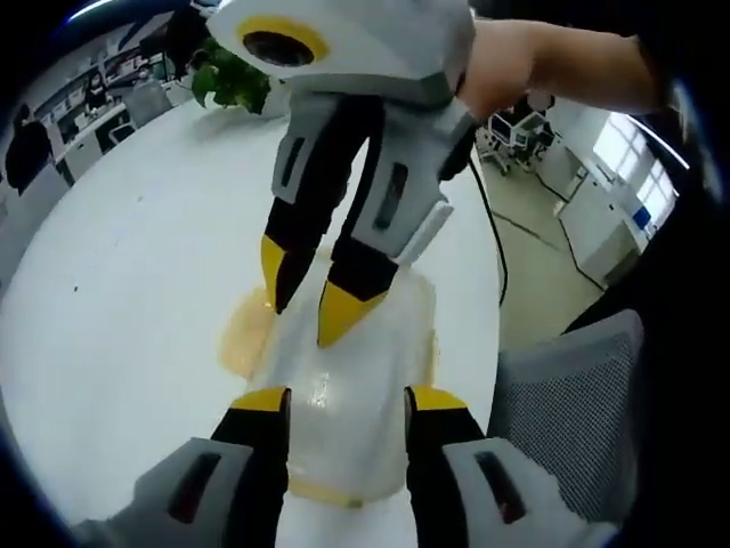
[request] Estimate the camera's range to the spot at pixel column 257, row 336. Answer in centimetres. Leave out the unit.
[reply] 21.4
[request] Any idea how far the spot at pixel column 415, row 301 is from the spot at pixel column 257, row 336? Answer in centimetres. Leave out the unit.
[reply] 16.9
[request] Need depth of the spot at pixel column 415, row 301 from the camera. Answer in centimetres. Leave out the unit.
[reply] 26.0
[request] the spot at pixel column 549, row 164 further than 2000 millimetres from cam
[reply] Yes
